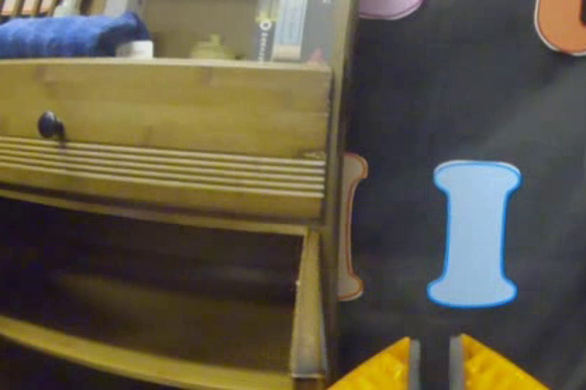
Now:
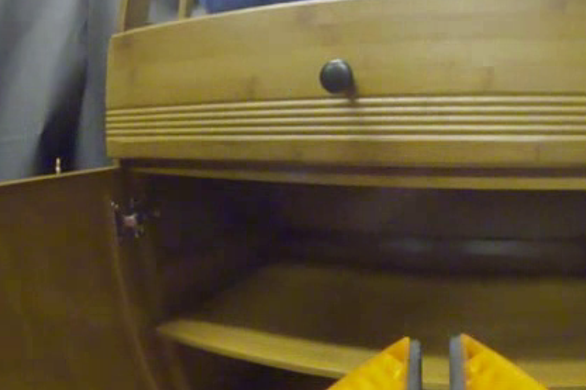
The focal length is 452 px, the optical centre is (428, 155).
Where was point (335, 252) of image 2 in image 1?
[101, 267]
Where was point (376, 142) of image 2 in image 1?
[75, 177]
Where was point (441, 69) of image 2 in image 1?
[117, 125]
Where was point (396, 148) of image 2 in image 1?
[85, 184]
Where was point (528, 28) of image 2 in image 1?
[181, 96]
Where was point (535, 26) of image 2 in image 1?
[187, 94]
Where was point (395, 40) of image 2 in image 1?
[92, 99]
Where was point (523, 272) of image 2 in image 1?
[255, 296]
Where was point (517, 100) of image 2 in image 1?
[165, 154]
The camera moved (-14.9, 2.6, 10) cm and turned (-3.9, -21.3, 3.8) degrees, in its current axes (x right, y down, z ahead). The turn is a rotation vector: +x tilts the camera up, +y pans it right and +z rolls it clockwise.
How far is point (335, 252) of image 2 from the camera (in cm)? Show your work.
In image 1: (101, 267)
Lens distortion: too large to triangulate
Estimated depth ≈ 72.4 cm
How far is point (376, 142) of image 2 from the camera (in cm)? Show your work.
In image 1: (75, 177)
Lens distortion: too large to triangulate
Estimated depth ≈ 32.1 cm
